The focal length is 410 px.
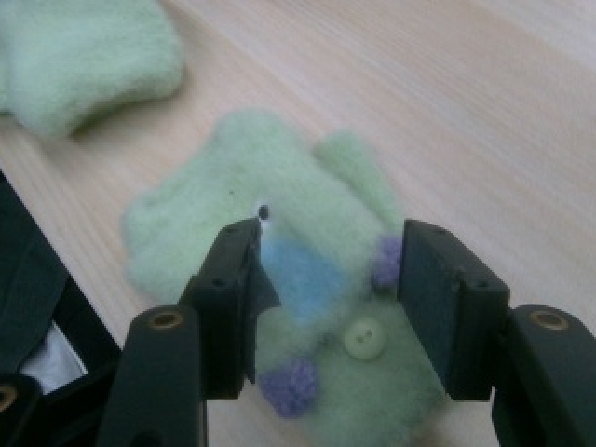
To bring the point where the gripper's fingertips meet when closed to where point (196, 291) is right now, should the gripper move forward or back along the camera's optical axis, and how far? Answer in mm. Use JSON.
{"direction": "back", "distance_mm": 44}

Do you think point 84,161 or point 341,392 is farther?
point 84,161

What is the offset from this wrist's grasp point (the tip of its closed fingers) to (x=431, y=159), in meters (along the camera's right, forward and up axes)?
(0.040, 0.031, 0.029)

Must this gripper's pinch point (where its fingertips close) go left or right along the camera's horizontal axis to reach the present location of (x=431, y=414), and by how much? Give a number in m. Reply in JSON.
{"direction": "right", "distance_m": 0.024}

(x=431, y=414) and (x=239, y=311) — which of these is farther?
(x=431, y=414)

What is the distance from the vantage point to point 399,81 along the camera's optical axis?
0.515 ft

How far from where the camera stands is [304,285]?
0.10m

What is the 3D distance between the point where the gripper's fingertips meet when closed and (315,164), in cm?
2.3

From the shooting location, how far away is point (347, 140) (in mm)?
137

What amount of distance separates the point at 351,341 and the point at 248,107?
10.5 cm

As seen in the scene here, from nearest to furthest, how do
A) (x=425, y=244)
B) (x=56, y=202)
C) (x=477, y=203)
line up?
(x=425, y=244), (x=477, y=203), (x=56, y=202)

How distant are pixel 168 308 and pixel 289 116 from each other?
0.11m

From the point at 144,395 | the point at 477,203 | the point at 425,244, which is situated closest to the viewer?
the point at 144,395

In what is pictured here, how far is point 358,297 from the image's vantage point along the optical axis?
0.10m

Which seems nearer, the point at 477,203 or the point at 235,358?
the point at 235,358

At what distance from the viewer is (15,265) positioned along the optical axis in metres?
0.26

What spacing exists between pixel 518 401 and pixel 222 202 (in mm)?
79

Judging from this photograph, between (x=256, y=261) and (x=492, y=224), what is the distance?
0.284ft

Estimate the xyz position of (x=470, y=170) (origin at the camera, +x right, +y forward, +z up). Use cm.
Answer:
(6.0, 14.0, 1.8)

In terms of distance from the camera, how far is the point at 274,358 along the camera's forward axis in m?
0.10

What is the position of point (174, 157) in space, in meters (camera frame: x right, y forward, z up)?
(-0.049, 0.159, 0.026)

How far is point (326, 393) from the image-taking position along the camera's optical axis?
99 mm

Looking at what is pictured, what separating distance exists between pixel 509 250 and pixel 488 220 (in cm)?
1.1

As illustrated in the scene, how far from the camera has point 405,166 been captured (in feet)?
0.47

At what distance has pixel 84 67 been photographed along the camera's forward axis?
148mm

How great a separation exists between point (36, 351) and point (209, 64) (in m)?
0.20

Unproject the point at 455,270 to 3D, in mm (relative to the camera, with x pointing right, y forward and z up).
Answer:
(28, 72, -8)
